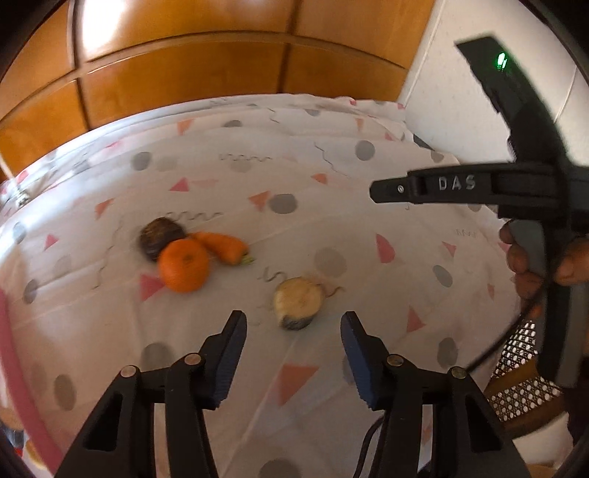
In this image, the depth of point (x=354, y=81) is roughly 0.408 m.
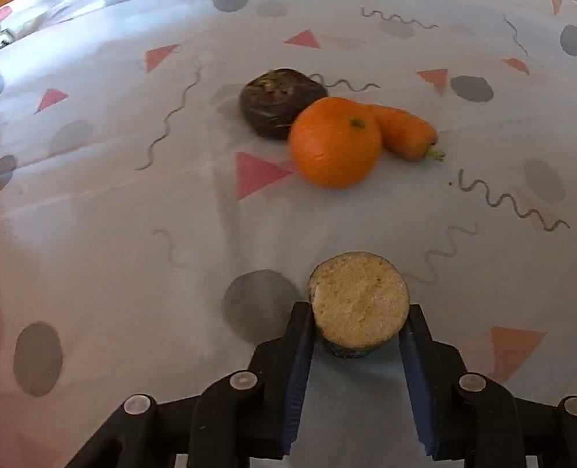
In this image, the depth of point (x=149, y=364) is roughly 0.116 m.
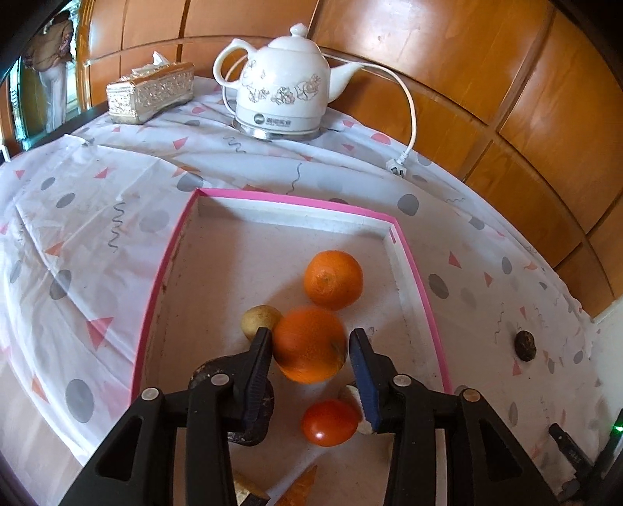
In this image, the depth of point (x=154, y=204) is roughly 0.194 m.
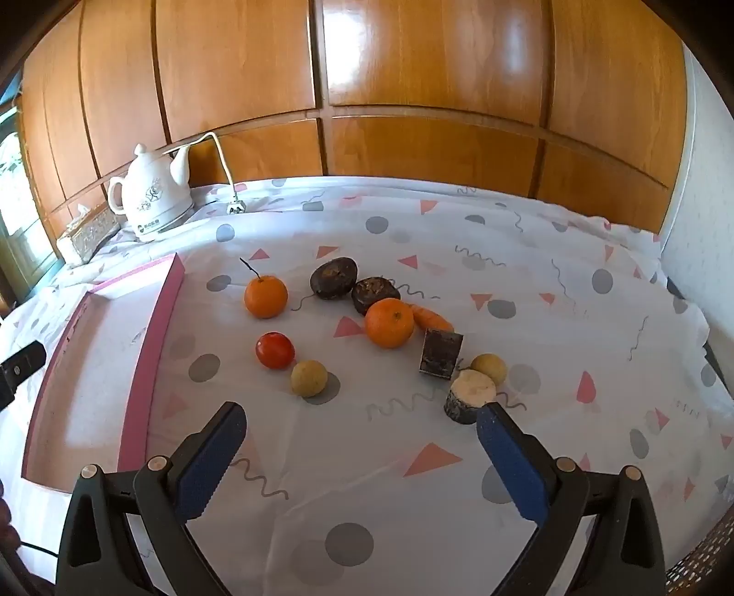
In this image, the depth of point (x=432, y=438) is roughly 0.169 m.
